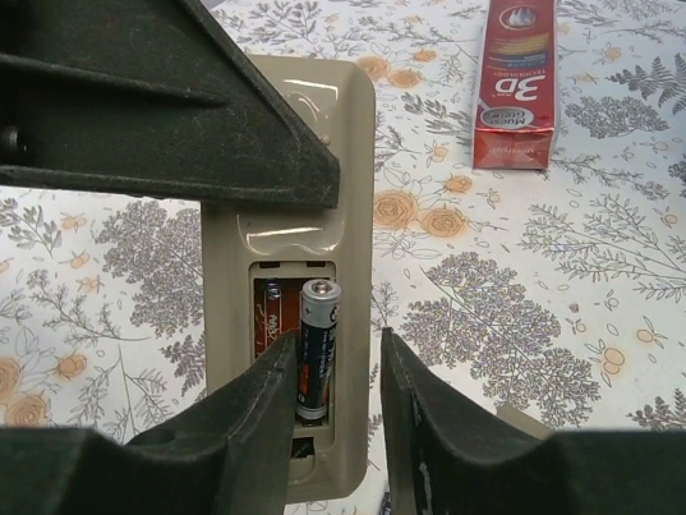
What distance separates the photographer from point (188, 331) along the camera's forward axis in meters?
0.338

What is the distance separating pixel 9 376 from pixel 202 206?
0.958 feet

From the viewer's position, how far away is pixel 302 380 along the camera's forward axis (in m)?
0.141

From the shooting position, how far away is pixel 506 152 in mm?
369

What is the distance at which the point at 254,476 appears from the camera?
0.249 feet

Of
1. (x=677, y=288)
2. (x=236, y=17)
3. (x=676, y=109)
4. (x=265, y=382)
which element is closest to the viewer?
(x=265, y=382)

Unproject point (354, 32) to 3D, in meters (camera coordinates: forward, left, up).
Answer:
(0.531, -0.012, 0.233)

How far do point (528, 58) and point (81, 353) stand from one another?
40.0cm

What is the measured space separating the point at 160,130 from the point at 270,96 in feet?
0.088

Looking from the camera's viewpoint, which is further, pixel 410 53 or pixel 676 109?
pixel 410 53

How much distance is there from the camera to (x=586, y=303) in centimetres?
31.0

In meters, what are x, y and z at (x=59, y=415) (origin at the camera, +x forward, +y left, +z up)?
(0.314, 0.181, -0.101)

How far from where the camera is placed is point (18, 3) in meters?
0.104

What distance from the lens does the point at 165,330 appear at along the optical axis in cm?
34.1

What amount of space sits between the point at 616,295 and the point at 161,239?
0.325 metres

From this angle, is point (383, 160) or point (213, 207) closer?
point (213, 207)

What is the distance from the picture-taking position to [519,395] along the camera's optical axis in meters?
0.281

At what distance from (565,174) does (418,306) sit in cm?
15.7

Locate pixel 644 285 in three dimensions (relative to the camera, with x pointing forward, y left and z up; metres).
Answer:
(0.311, -0.189, -0.018)

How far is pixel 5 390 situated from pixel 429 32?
0.479 m

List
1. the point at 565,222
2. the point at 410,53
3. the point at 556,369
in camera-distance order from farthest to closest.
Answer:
the point at 410,53 > the point at 565,222 > the point at 556,369

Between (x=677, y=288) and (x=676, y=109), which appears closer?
(x=677, y=288)

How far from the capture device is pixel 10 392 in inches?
12.93
